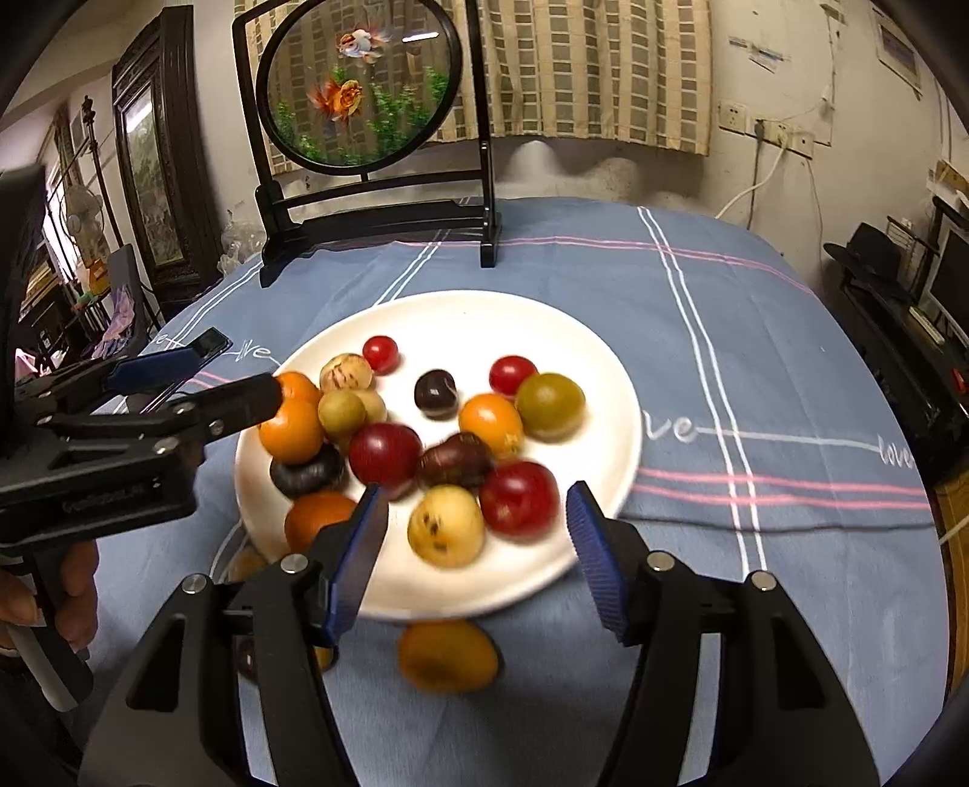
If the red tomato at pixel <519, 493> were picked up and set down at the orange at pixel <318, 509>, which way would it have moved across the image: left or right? Left
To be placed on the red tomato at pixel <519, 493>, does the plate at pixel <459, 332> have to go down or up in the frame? Down
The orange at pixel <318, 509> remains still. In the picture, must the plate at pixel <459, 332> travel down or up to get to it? Down
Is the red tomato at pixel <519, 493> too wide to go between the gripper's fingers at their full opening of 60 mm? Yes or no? No
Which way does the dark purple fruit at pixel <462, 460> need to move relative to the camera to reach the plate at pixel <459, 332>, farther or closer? Farther
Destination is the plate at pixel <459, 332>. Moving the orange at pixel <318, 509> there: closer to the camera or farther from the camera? Farther
